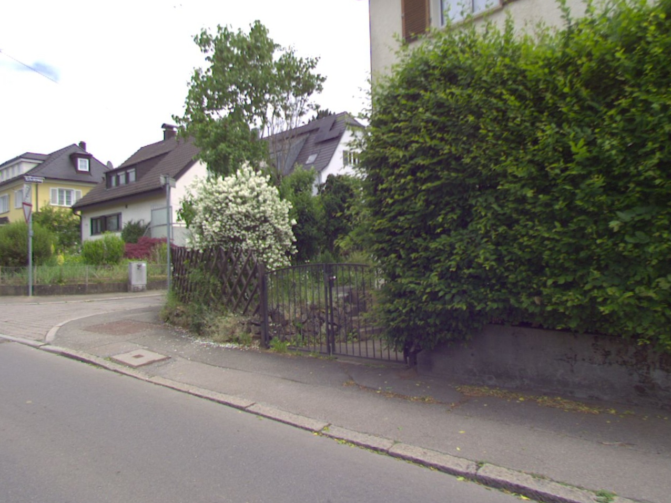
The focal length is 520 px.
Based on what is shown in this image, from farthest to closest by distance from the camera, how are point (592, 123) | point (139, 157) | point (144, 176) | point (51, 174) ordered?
point (51, 174), point (139, 157), point (144, 176), point (592, 123)

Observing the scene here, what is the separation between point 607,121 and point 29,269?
1849cm

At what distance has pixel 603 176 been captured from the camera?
431 cm

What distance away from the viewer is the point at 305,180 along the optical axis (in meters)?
14.3

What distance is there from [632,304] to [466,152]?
1897 mm

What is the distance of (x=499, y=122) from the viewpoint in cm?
494

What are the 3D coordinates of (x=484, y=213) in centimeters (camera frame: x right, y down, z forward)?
(142, -36, 507)

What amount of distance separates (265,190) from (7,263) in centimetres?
1424

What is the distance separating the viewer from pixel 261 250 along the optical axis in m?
8.18

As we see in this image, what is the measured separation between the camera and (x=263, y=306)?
782 centimetres

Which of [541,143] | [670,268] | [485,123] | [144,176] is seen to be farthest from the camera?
[144,176]

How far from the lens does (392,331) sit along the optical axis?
9.90m

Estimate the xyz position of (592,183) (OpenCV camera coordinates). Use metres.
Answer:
(2.12, -0.55, 4.41)

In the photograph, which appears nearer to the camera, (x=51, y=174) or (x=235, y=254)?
(x=235, y=254)

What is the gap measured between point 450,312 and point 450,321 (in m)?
0.13

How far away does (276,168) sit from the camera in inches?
495

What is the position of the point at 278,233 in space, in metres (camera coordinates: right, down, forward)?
(-0.92, -0.28, 8.38)

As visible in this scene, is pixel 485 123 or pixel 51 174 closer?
pixel 485 123

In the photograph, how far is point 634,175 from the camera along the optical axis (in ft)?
13.7

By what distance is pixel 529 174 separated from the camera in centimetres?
472

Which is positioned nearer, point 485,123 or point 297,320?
point 485,123

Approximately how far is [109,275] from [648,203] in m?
19.7

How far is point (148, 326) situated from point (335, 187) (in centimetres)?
675
